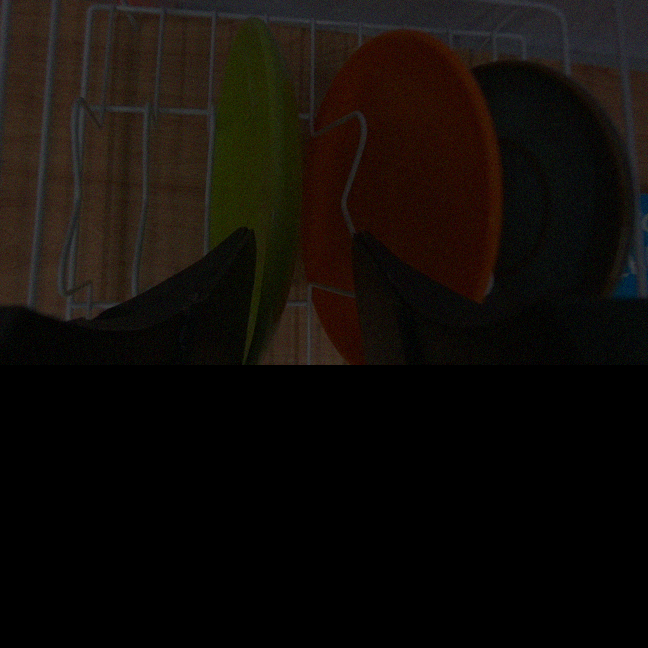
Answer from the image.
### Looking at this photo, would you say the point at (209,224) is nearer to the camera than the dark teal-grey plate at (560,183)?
no

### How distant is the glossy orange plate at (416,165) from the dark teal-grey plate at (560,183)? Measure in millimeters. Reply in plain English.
Around 64 millimetres, point to point.

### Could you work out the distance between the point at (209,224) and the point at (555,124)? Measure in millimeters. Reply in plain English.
Approximately 177 millimetres.

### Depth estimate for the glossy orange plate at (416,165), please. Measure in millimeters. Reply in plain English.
159 millimetres, roughly.

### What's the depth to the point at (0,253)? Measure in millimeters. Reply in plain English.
The camera is 223 millimetres from the point at (0,253).

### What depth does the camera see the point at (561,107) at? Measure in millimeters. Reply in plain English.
Approximately 169 millimetres.

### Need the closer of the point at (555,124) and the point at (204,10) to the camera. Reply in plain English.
Closer: the point at (555,124)

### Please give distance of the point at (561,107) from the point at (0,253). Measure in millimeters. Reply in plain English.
About 305 millimetres apart.

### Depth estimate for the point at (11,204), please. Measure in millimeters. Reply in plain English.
227 millimetres, roughly.

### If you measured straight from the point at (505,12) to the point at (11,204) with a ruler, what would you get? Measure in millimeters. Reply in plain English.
Approximately 329 millimetres.

